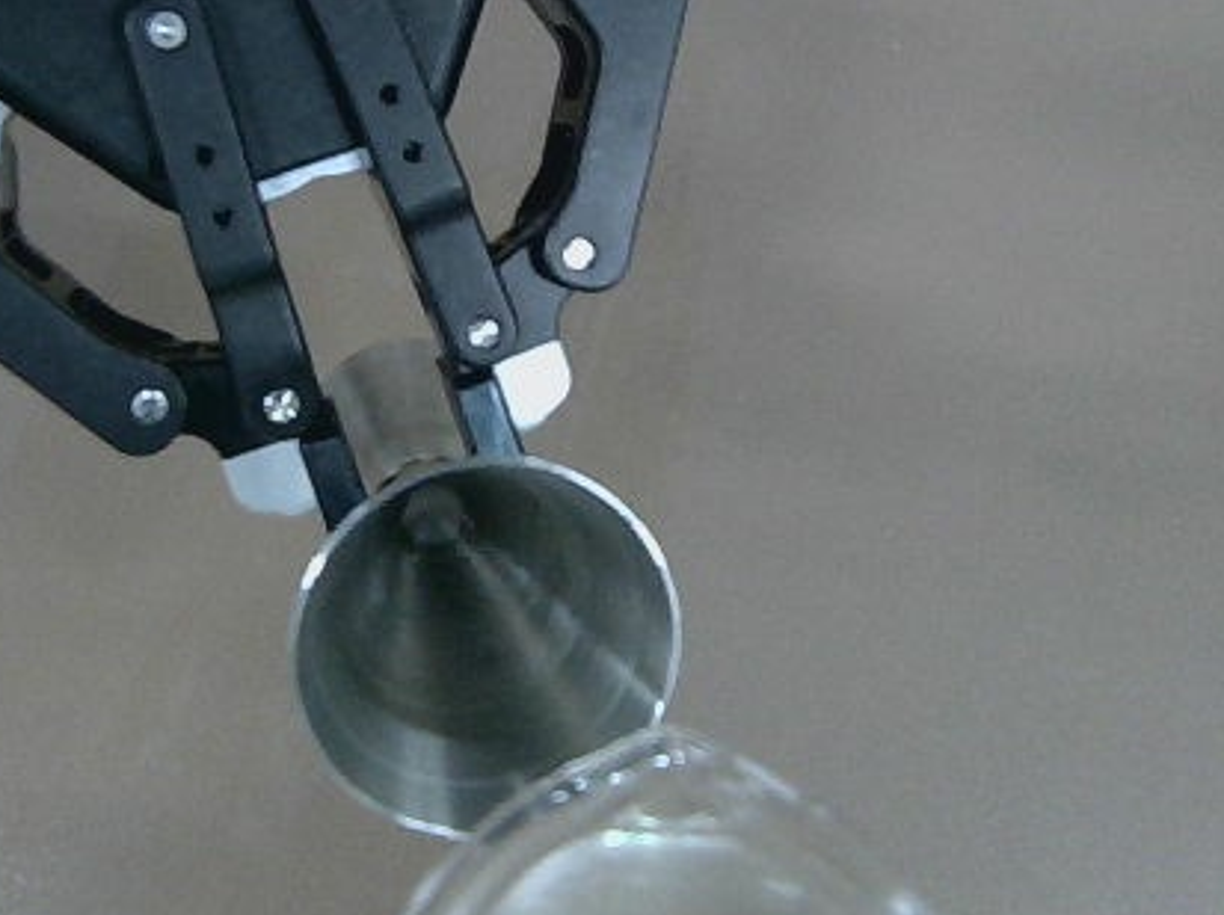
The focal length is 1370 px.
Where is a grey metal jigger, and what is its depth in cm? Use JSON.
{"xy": [487, 632], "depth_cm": 18.3}
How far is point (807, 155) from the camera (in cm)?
39.4
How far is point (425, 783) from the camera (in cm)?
15.9
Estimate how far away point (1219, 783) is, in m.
0.36
